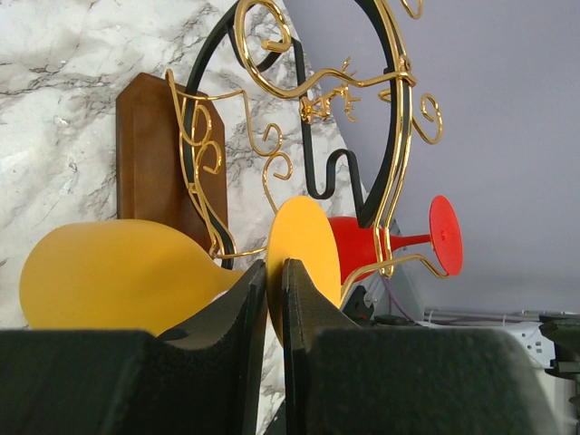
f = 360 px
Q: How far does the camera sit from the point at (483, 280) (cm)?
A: 78.4 centimeters.
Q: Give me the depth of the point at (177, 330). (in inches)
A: 3.0 inches.
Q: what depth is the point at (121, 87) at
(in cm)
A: 38.6 centimeters.
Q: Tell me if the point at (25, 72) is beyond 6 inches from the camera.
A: Yes.
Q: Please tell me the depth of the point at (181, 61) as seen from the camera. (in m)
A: 0.446 meters.
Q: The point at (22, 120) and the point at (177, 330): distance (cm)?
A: 34.6 centimeters.
